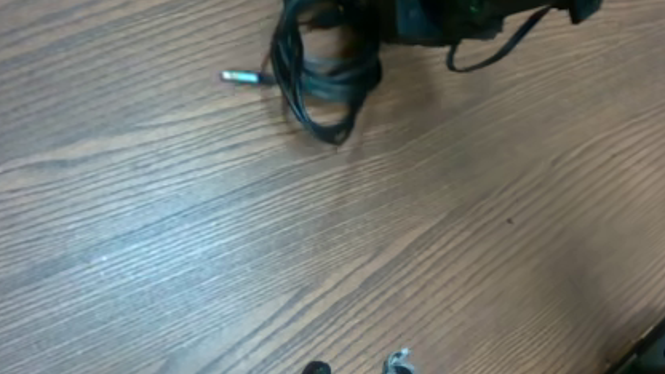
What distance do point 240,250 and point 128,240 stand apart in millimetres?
78

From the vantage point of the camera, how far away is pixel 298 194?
42.4 centimetres

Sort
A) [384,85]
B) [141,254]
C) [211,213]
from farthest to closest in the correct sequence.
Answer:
[384,85] → [211,213] → [141,254]

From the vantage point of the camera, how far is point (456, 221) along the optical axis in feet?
1.539

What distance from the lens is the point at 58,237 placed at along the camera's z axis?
35.6 cm

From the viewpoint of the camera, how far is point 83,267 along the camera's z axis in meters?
0.355

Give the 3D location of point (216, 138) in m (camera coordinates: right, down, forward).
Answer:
(-0.090, -0.038, 0.415)

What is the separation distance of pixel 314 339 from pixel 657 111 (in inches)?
20.54

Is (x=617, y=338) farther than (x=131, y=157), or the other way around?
(x=617, y=338)

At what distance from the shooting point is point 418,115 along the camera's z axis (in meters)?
0.490

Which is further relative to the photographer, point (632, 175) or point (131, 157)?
point (632, 175)

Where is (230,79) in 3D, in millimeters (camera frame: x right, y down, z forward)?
(-82, -88, 435)

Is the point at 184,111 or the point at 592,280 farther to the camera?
the point at 592,280

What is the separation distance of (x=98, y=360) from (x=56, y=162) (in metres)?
0.138

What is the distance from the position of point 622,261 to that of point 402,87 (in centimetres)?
29.8

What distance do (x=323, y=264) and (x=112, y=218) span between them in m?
0.157

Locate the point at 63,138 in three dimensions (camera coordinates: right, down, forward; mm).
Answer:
(-188, -34, 377)

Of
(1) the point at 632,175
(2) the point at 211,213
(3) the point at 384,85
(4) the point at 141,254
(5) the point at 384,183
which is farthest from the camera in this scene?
(1) the point at 632,175

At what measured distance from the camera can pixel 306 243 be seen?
0.414 metres

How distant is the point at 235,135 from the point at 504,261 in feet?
0.875

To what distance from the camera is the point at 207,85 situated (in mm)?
426

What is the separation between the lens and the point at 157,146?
397 millimetres

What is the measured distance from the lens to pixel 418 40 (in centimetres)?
39.3
